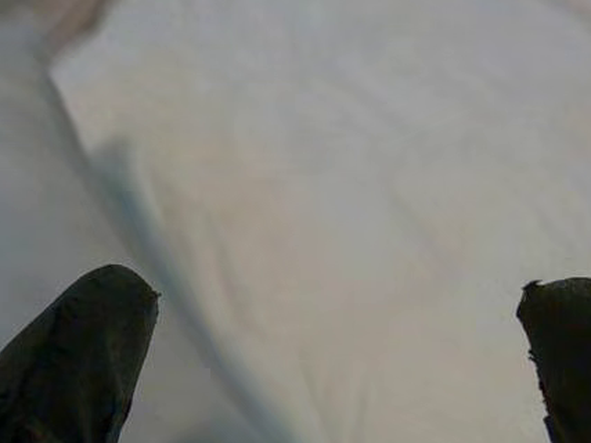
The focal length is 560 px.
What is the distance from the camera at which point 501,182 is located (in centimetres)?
29.0

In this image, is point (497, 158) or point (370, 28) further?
point (370, 28)

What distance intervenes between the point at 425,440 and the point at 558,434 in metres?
0.135

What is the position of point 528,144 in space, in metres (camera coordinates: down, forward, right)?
(-0.041, 0.303, 0.125)

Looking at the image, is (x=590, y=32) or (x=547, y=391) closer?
(x=547, y=391)

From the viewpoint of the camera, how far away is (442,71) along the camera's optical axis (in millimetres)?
363

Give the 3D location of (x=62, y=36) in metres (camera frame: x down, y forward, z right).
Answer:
(-0.178, 0.555, -0.225)

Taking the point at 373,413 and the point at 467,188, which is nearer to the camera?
the point at 373,413

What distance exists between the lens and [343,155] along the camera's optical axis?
0.333 m

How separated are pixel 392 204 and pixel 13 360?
0.804 feet

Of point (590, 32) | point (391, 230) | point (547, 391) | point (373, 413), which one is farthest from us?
point (590, 32)

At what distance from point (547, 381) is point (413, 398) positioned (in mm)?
141

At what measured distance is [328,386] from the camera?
23.7 centimetres

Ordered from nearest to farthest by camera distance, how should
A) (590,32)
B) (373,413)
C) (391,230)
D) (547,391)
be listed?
(547,391) → (373,413) → (391,230) → (590,32)

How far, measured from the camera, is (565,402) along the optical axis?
0.085 m

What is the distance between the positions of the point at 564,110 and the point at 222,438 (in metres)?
0.250

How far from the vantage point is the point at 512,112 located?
32.2 cm

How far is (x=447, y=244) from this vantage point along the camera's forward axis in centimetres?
27.2

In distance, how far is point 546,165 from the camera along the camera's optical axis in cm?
29.1

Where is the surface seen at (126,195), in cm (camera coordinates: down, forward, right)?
(-1.5, 35.5, -10.6)

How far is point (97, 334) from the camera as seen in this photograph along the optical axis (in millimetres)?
80

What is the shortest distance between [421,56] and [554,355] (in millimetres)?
320

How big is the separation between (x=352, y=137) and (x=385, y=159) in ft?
0.099
